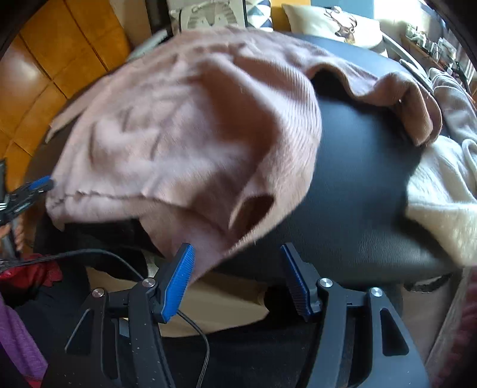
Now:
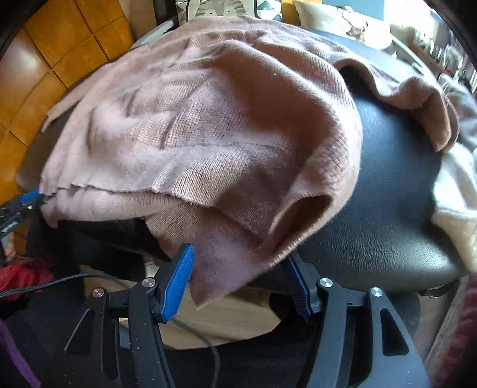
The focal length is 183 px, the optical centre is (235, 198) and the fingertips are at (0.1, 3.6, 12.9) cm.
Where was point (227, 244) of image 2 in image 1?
[201, 237]
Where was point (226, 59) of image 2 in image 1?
[207, 75]
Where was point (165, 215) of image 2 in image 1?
[154, 216]
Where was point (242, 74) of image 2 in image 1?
[218, 90]
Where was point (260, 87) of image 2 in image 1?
[231, 102]
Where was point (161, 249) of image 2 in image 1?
[154, 245]
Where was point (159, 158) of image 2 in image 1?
[148, 169]
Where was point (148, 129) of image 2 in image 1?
[140, 143]
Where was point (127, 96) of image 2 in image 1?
[123, 113]
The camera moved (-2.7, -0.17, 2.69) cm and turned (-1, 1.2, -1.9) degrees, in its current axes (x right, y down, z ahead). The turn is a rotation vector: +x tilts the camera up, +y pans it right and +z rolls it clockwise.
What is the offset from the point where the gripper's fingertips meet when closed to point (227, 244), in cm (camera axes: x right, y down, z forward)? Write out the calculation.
Same point in image 1: (201, 237)
Lens distortion: small
Corrected for the turn = (201, 237) rotated by (1, -1.2, 1.9) degrees = (196, 233)
Shift in x = 196 - 227 = -31 px
Pixels from centre = 196 - 235 = -39 px
Depth = (focal length · move right - pixels from centre · move ahead) / shift = (183 · (-2.7) - (-39) · 2.69) / (-31) = (-494.1 - (-104.91)) / (-31) = -389.19 / (-31) = 12.6 cm
Right of the camera = (x - centre x) · depth / focal length = (227 - 235) · 12.6 / 183 = -0.6 cm
Down from the camera = (y - centre y) · depth / focal length = (244 - 198) · 12.6 / 183 = 3.2 cm
From the fingertips = (right, down, depth) - fingertips = (-0.6, 3.2, 12.6) - (0.1, 3.6, 12.9) = (-0.7, -0.4, -0.3) cm
Between the fingers? yes
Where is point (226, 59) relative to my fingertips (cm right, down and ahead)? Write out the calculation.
Same point in image 1: (207, 75)
Lens distortion: too large to triangulate
Estimated depth ≈ 17.8 cm
Right of the camera ≈ -1.2 cm
Down from the camera ≈ -17.2 cm
From the fingertips = (right, down, depth) - fingertips = (-1.2, -17.2, 17.8) - (0.1, 3.6, 12.9) = (-1.3, -20.8, 4.9) cm
Between the fingers? no
